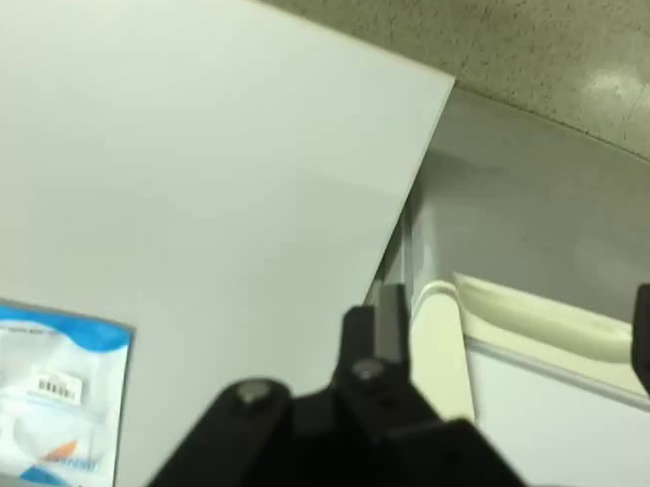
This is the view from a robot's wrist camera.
the point at (484, 47) depth estimate ... 1.281m
the point at (648, 202) depth estimate ... 0.960m
the point at (66, 74) depth estimate ... 0.645m
the point at (552, 95) depth estimate ... 1.287m
the point at (558, 89) depth estimate ... 1.283m
the point at (301, 382) depth estimate ... 0.729m
camera range to the point at (522, 157) ... 0.950m
spatial distance the point at (648, 202) to the point at (66, 74) ... 0.736m
